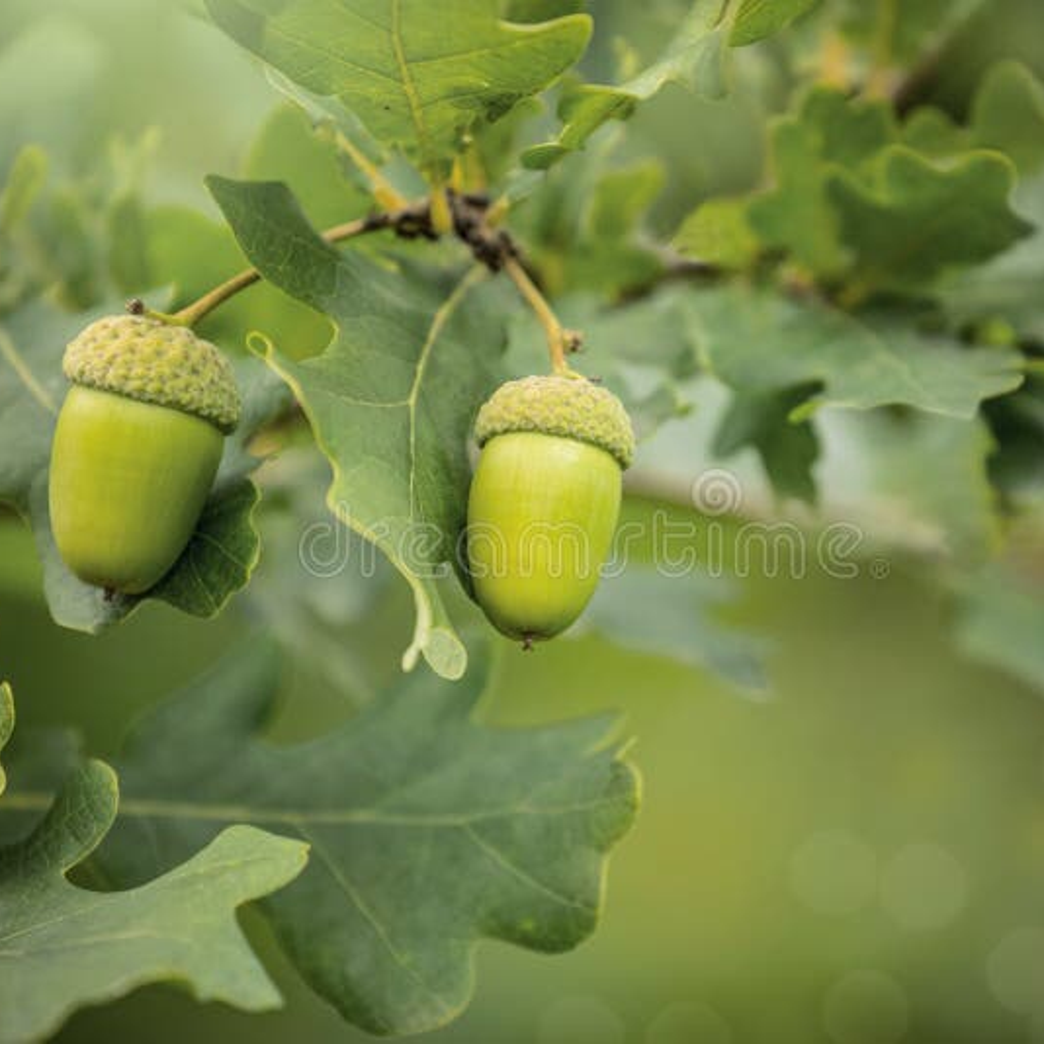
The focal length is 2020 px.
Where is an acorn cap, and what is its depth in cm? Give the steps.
Pixel: (155, 366)
Edges: (73, 339), (239, 395)
Span in the image = √((239 - 73)² + (395 - 339)²) = 175 px
Actual span ≈ 1.8 cm
Depth = focal length · actual span / span in the image = 2020 · 1.8 / 175 = 20.8 cm
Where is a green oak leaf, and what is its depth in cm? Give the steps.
Pixel: (382, 393)
Edges: (276, 182), (464, 667)
Span in the image = √((464 - 276)² + (667 - 182)²) = 520 px
Actual span ≈ 5.1 cm
Depth = focal length · actual span / span in the image = 2020 · 5.1 / 520 = 19.8 cm
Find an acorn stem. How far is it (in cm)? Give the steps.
Pixel: (255, 276)
Edges: (165, 321), (407, 208)
Span in the image = √((407 - 165)² + (321 - 208)²) = 267 px
Actual span ≈ 2.8 cm
Depth = focal length · actual span / span in the image = 2020 · 2.8 / 267 = 21.2 cm
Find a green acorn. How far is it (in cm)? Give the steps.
Pixel: (135, 448)
Edges: (108, 591), (161, 321)
Span in the image = √((161 - 108)² + (591 - 321)²) = 275 px
Actual span ≈ 2.7 cm
Depth = focal length · actual span / span in the image = 2020 · 2.7 / 275 = 19.8 cm
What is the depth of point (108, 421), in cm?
19.9
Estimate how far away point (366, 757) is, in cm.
24.7
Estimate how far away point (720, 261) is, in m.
0.26
